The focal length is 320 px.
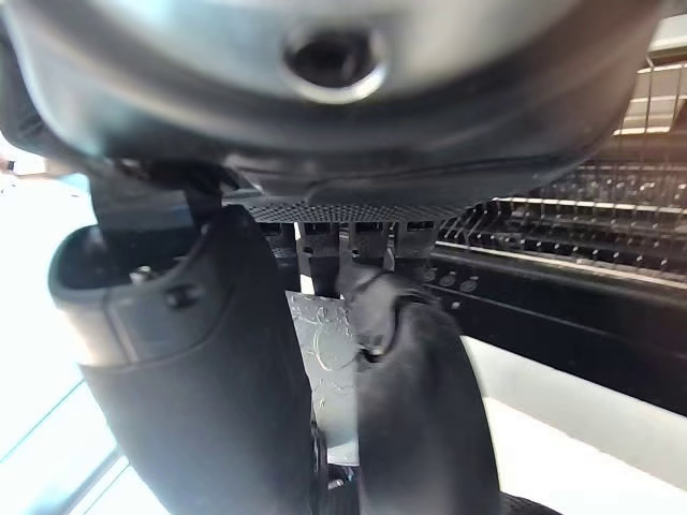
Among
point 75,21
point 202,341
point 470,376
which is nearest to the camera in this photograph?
point 75,21

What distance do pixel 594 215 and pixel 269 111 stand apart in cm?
39.2

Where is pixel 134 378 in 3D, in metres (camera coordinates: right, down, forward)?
(-0.038, 0.020, 0.060)

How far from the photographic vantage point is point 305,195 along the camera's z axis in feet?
0.20

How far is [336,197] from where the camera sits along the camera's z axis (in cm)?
6.7

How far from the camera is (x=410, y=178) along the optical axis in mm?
60

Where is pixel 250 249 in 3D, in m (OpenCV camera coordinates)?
(-0.020, -0.004, 0.070)

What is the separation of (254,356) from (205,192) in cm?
3.5

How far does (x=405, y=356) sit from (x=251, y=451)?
4.6 cm

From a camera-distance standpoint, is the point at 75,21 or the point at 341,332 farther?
the point at 341,332

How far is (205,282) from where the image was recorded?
2.32 inches

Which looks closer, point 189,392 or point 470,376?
point 189,392

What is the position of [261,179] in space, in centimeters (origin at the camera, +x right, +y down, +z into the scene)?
(-1.5, -1.6, 5.8)

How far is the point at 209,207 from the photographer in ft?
0.20

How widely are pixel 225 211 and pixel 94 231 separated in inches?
0.93

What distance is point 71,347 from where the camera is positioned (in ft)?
0.20

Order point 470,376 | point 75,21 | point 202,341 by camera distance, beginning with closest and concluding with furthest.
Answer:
point 75,21, point 202,341, point 470,376

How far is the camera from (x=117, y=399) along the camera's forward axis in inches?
2.45

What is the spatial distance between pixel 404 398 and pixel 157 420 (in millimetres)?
59

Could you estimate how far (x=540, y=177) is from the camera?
60 mm

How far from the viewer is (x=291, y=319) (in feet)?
0.27

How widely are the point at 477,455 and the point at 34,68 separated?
4.59 inches

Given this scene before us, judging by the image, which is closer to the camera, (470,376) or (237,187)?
(237,187)
